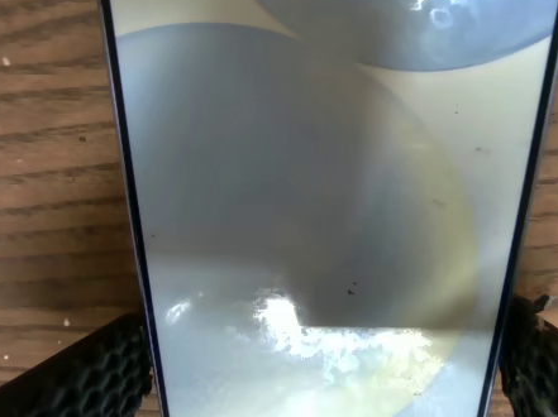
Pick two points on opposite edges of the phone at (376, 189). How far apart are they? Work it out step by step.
Real size: about 7.4 cm
Endpoints: (128, 189), (532, 189)
Size in pixels = 532 - 128 = 404 px
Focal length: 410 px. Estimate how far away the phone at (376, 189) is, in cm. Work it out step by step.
Depth = focal length * real size / size in pixels = 410 * 7.4 / 404 = 7.5 cm
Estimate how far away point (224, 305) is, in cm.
8.4
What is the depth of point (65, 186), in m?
0.084
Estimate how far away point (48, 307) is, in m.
0.094
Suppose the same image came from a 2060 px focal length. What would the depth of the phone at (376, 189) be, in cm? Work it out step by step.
Depth = focal length * real size / size in pixels = 2060 * 7.4 / 404 = 37.7 cm
